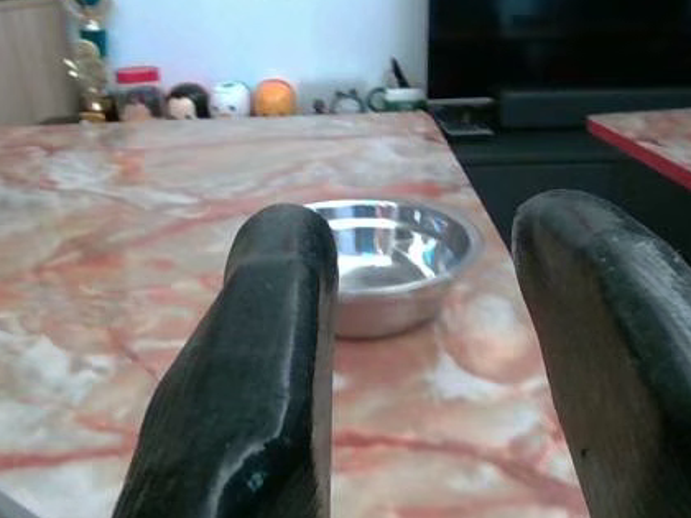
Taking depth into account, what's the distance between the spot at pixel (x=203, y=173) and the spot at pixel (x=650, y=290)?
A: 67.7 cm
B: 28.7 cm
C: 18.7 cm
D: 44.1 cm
A
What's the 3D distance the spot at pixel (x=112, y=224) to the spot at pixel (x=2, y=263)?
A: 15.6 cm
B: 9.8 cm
B
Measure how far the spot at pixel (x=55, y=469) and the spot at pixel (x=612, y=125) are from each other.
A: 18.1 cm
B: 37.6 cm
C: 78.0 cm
C
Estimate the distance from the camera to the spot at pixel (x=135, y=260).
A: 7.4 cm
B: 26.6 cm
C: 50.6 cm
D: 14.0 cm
C
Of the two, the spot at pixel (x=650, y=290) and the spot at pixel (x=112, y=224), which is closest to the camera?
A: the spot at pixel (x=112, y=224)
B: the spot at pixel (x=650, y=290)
B
